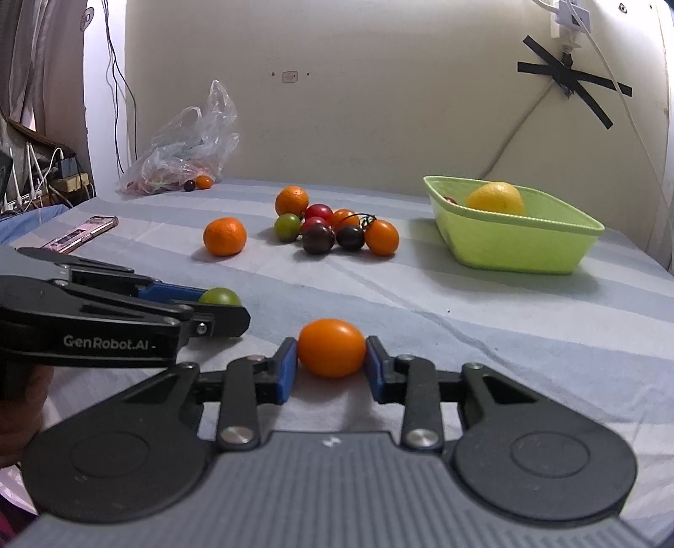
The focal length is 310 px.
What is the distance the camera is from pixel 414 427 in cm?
6.0

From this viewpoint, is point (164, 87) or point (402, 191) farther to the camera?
point (164, 87)

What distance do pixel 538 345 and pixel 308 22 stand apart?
2.000 ft

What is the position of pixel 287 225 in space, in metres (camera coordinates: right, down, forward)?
(-0.040, -0.044, 0.295)

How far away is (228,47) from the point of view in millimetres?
522

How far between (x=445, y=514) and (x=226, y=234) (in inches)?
10.41

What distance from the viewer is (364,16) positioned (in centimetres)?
41.2

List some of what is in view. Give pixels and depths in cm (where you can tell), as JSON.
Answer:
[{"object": "wall", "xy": [358, 105], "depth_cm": 49.7}, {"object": "white cord", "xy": [623, 101]}, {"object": "phone", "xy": [82, 233], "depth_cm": 34.0}, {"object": "curtain", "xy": [42, 63]}]

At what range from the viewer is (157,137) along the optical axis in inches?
22.41

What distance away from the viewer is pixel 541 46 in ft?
1.045

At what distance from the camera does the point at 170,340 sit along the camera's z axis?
0.343 ft

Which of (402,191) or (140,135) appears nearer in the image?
(402,191)

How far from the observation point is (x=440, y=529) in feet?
0.109

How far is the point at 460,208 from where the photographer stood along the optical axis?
218mm

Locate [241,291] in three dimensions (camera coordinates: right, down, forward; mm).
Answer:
(-65, 14, 224)

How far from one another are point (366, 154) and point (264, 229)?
29.1 centimetres

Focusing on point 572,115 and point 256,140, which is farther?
point 256,140

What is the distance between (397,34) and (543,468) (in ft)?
1.895
